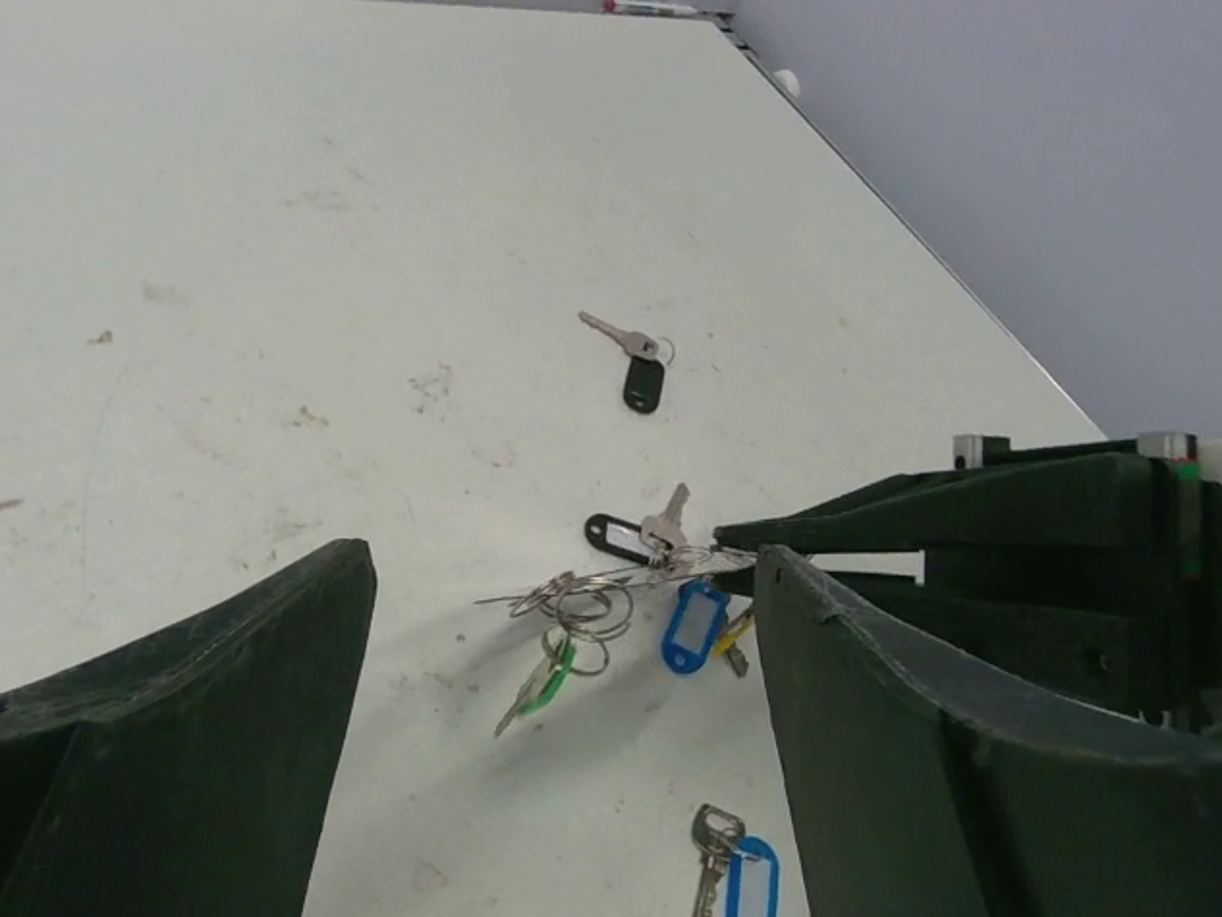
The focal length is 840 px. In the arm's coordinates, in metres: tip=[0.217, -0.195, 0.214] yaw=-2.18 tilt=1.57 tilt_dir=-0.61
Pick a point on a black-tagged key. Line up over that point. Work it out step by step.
Black-tagged key: pixel (620, 537)
Where the gripper would land: (350, 843)
Offset right in the image ≈ 0.105 m
Offset up in the image ≈ 0.156 m
Image right, in the arm's axes = (cos(yaw), sin(yaw)) = (cos(-2.18), sin(-2.18)) = (-0.572, -0.820)
Image up, in the arm's axes = (-sin(yaw), cos(yaw)) = (0.820, -0.572)
Move = offset right × image right + offset up × image up = 0.105 × (-0.572, -0.820) + 0.156 × (0.820, -0.572) = (0.068, -0.175) m
Goal = tip + move = (0.217, -0.195) + (0.068, -0.175) = (0.285, -0.370) m
Length of the move = √(0.068² + (-0.175)²) = 0.188 m
Lined up before moving (within 0.02 m)? 0.188 ≥ 0.02, so no
